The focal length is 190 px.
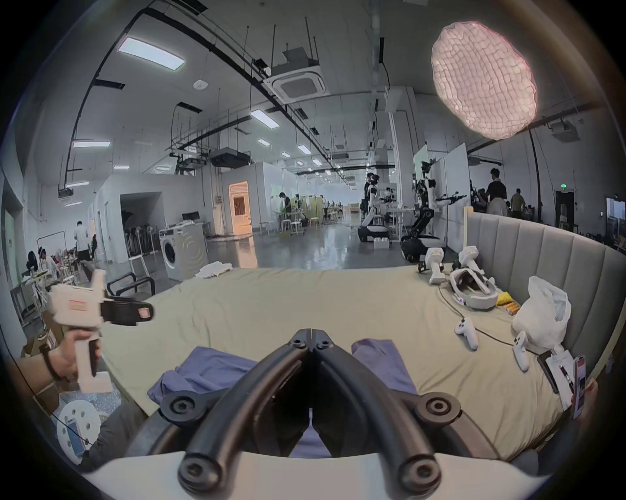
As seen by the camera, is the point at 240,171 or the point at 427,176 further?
the point at 240,171

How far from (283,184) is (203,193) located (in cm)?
347.5

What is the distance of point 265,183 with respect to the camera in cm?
674.4

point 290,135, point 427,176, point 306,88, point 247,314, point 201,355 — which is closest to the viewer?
point 201,355

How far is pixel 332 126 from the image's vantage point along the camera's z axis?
6.828m

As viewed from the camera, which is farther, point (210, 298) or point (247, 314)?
point (210, 298)

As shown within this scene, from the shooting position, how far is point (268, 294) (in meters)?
0.886

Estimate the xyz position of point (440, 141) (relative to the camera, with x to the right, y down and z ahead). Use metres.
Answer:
(4.694, -3.996, 4.974)

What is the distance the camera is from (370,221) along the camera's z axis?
13.246ft

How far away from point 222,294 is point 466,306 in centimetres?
116.3

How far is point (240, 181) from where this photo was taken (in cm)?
696.4

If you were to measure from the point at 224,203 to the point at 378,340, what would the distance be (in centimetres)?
819.9

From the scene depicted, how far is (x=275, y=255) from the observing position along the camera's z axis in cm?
382.9

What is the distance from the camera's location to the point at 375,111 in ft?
17.605

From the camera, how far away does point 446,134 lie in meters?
4.791

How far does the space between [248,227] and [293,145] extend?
3.949m

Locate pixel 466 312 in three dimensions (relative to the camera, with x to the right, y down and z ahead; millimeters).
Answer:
(589, 240, 529)

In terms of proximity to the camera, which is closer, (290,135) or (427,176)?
(427,176)

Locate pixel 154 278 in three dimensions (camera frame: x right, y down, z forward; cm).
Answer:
(-295.1, 52.5, 258.3)

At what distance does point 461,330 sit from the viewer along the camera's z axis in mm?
432

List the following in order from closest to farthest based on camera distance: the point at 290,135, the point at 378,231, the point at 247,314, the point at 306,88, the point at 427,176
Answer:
the point at 247,314 → the point at 427,176 → the point at 306,88 → the point at 378,231 → the point at 290,135

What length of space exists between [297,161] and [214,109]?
13.181 ft

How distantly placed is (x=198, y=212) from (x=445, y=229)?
28.000 ft
